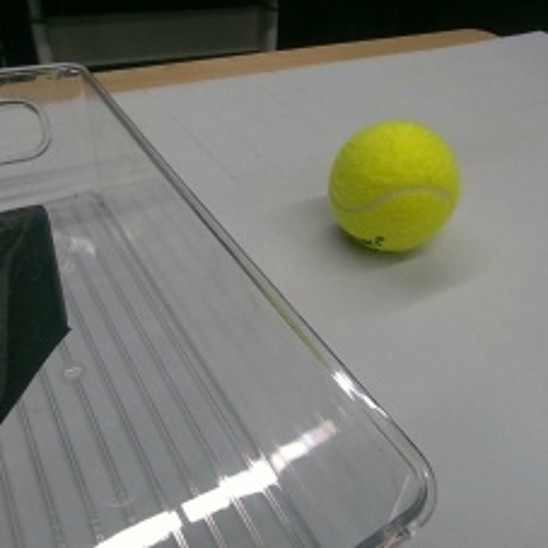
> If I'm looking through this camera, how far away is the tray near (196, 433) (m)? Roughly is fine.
Looks like 0.19m.
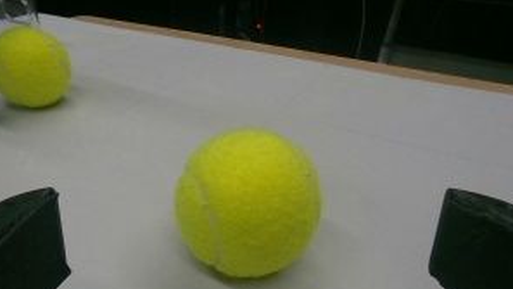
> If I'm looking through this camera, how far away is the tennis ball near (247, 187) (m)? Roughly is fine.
Looks like 0.14m.
